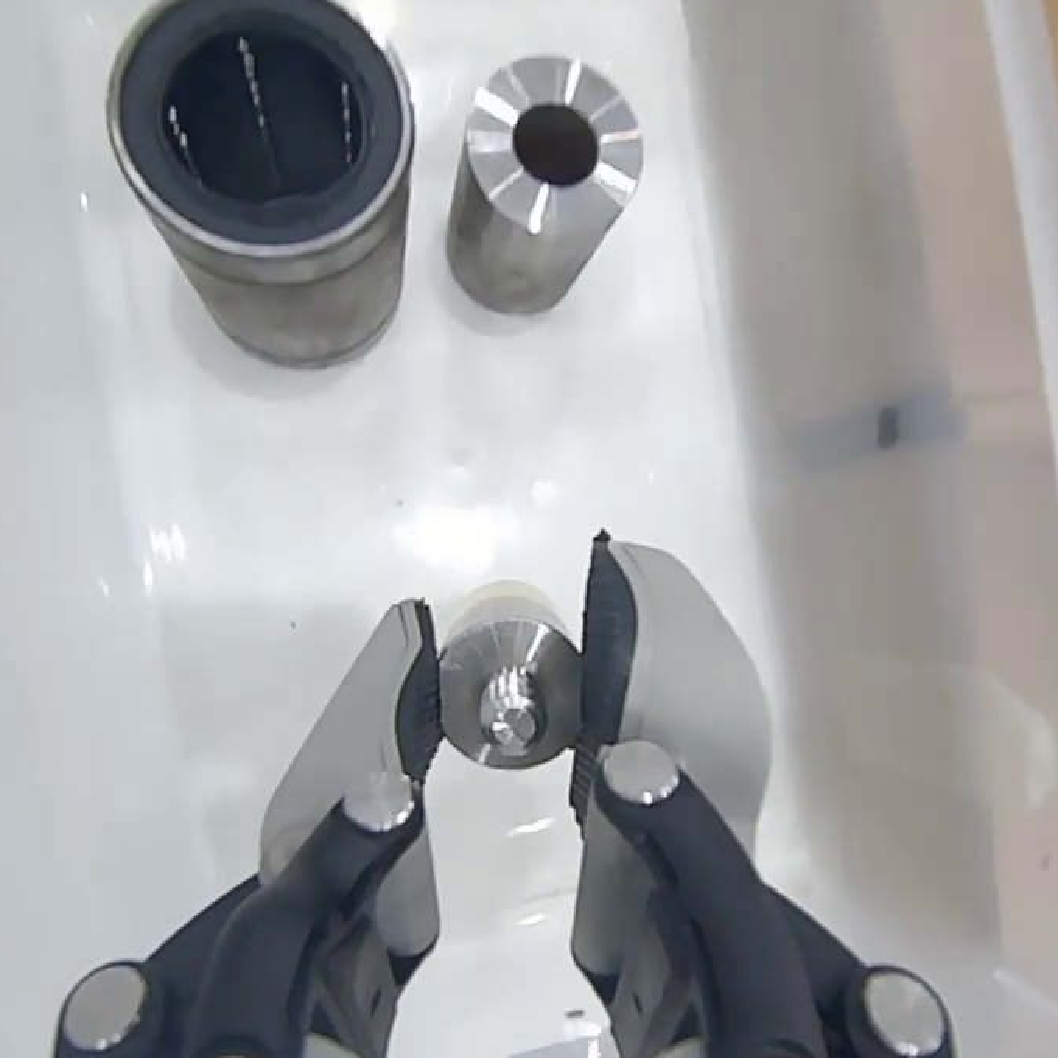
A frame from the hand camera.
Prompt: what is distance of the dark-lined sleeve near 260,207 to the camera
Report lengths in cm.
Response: 12.6

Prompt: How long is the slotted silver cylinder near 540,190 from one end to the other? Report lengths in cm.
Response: 5.9

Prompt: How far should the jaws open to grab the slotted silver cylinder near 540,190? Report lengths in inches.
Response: 1.4

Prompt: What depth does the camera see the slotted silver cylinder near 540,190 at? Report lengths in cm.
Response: 15.3

